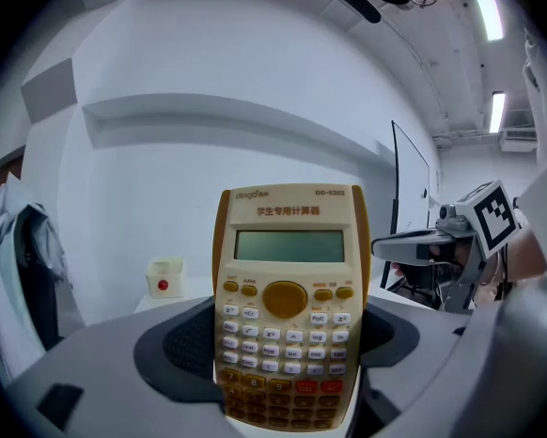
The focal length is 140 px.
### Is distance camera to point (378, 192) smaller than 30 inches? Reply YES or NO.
NO

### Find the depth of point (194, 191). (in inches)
23 inches

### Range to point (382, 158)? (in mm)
886 millimeters

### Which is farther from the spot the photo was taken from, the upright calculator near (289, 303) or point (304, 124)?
point (304, 124)

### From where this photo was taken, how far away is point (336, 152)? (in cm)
88 centimeters

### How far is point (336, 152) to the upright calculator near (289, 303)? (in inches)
41 inches

